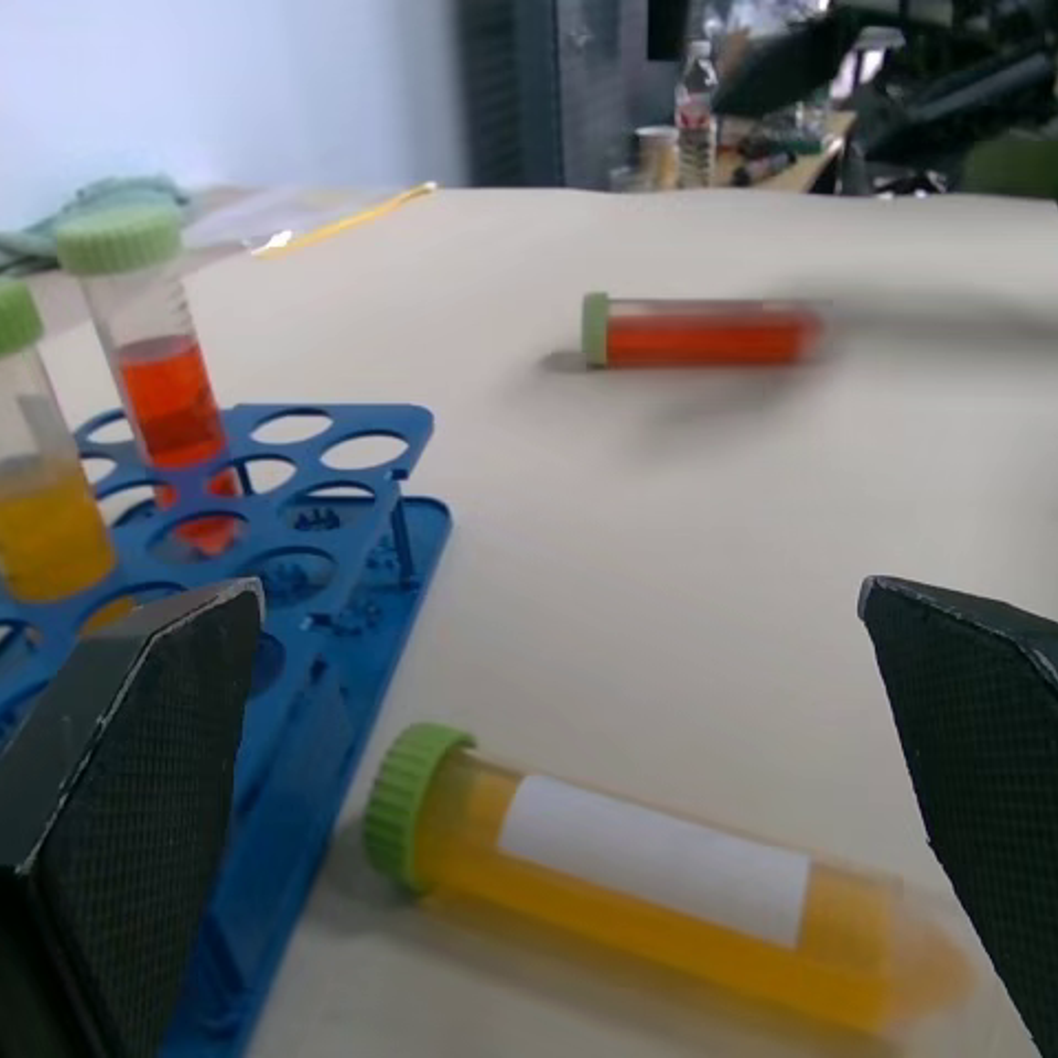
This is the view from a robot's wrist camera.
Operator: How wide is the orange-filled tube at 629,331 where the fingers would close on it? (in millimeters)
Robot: I'd estimate 30 millimeters.
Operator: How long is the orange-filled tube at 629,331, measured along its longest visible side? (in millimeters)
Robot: That's around 109 millimeters.
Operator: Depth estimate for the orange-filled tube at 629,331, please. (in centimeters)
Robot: It's roughly 40.7 centimeters from the lens.
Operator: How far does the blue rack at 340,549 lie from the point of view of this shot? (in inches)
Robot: 8.7 inches, roughly.
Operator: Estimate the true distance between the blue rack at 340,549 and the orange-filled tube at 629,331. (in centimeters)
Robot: About 23.5 centimeters.
